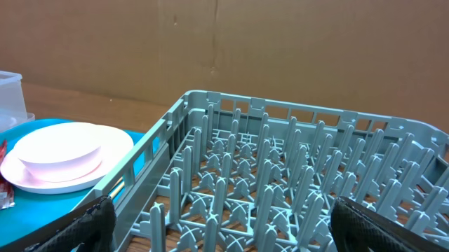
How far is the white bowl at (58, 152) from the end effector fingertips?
I estimate 12.9 in.
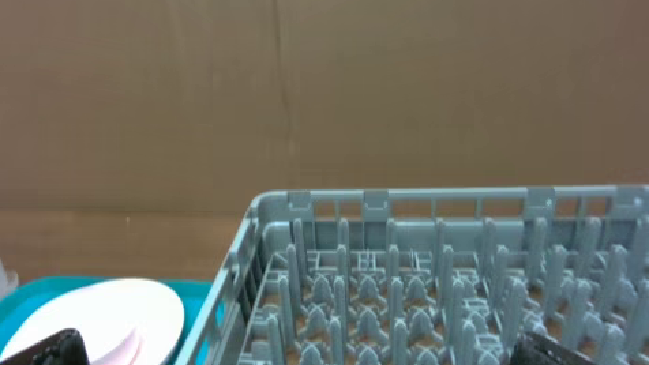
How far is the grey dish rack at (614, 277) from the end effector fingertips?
I estimate 17.5 in.
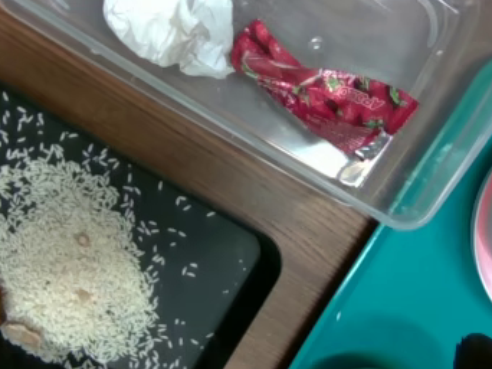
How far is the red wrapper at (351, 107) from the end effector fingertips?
I estimate 9.6 in.
